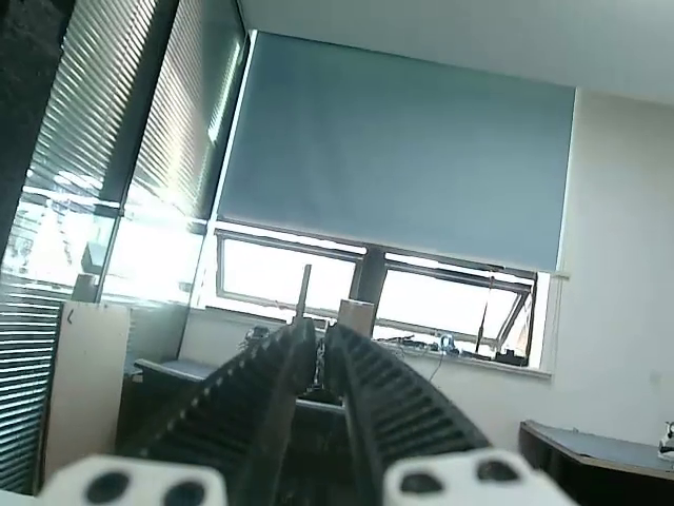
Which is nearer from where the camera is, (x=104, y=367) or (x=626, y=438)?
(x=104, y=367)

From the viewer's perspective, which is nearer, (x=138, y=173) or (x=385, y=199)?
(x=138, y=173)

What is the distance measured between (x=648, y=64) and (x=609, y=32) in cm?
23.7

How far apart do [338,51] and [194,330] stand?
1413 mm

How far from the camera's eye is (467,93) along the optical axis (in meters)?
2.074

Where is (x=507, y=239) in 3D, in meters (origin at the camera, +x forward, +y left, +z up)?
(2.091, -0.695, 0.060)

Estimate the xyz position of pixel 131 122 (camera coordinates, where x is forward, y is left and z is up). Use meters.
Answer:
(1.318, 0.602, 0.361)

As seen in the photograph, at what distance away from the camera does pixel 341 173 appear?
2.097 meters

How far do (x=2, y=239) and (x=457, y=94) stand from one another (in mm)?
1745

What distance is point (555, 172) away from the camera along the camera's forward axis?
2099 mm

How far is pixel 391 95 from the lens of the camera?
2.080 meters

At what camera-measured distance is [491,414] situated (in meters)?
2.130

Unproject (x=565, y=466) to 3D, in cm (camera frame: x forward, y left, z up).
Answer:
(187.6, -85.0, -83.8)

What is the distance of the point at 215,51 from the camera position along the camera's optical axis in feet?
5.629

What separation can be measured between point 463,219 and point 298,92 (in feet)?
3.019

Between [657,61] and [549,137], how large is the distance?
504 mm

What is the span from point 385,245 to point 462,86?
764mm

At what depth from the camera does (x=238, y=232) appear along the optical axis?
2199 millimetres

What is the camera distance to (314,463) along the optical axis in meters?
1.020

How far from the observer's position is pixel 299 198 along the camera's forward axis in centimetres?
210.8
